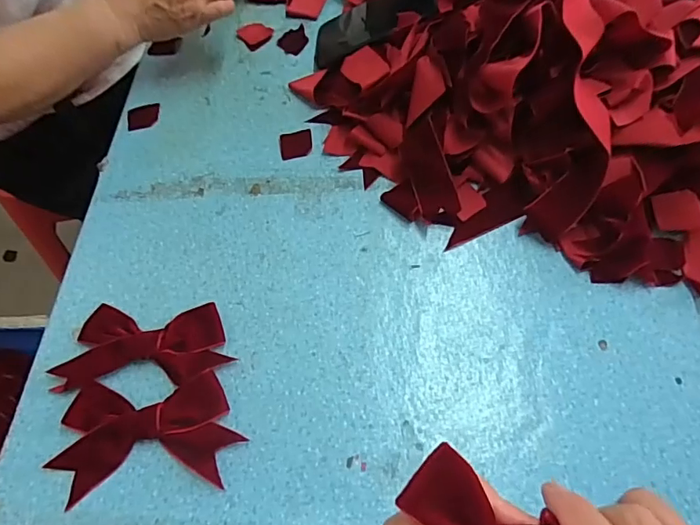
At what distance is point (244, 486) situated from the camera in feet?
1.200

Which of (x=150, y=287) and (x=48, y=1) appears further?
(x=48, y=1)

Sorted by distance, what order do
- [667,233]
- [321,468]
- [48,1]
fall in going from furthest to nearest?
[48,1] > [667,233] > [321,468]

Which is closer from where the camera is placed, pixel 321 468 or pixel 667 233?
pixel 321 468

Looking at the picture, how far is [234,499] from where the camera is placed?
361 millimetres

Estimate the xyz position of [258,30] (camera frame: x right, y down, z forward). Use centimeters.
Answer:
(-11.3, -28.4, 60.2)

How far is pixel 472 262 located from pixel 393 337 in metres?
0.101

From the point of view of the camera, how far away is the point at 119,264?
1.487 ft

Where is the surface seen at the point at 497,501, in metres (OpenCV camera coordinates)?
(0.071, 0.116, 0.243)

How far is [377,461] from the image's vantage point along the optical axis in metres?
0.376

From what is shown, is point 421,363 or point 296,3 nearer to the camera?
point 421,363

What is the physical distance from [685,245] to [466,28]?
0.910 feet

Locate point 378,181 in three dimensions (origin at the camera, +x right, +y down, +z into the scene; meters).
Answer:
(0.028, -0.081, 0.496)

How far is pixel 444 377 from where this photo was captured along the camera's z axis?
405 mm

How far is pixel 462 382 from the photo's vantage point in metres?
0.402

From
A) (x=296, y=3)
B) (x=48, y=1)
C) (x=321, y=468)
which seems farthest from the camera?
(x=296, y=3)

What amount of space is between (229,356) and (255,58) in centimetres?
36.5

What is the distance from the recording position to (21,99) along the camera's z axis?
0.466 m

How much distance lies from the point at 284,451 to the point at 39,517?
7.23 inches

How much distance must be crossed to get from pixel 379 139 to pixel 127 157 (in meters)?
0.266

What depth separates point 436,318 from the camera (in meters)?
0.427

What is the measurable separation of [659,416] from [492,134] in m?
0.275

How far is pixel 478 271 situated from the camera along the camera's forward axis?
17.45 inches
